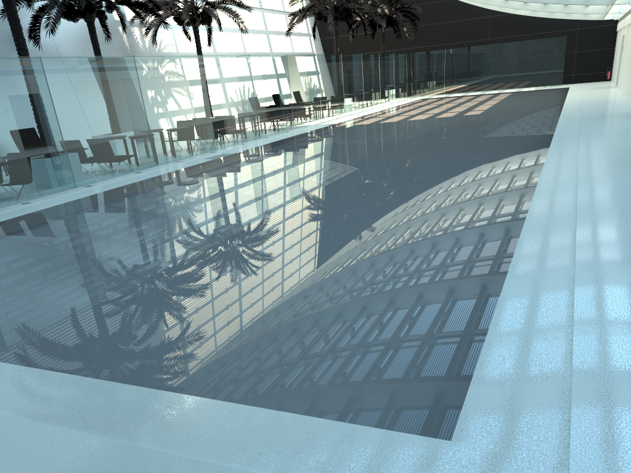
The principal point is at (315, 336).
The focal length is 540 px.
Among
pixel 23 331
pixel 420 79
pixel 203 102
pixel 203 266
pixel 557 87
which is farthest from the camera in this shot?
pixel 420 79

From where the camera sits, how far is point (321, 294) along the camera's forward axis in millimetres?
4895

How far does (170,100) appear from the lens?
14670mm

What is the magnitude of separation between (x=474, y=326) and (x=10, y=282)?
5.16m

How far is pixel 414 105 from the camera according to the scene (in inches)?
1132

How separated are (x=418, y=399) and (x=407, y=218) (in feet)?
14.4

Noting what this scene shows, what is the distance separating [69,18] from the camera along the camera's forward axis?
16.8m

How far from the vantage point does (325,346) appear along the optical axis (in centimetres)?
395

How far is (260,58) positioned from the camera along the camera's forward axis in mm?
18541

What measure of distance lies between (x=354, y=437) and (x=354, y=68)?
89.2 ft

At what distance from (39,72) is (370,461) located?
11.9 meters

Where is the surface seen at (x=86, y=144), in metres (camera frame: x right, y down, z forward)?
(-5.22, -4.38, 12.25)

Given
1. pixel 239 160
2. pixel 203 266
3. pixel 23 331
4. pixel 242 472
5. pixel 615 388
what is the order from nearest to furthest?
pixel 242 472 → pixel 615 388 → pixel 23 331 → pixel 203 266 → pixel 239 160

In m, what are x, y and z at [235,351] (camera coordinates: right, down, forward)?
(-0.59, 0.12, 4.00)

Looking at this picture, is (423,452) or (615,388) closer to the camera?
(423,452)

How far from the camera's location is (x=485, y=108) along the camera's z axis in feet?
74.8

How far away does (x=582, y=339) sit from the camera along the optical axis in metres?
3.59

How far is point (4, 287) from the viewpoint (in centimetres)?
598

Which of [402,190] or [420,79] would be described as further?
[420,79]

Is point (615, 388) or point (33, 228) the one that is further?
point (33, 228)

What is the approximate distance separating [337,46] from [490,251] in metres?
25.4

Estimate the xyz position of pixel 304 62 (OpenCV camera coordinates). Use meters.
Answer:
(-0.46, -10.97, 21.50)

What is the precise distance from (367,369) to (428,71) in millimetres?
36643
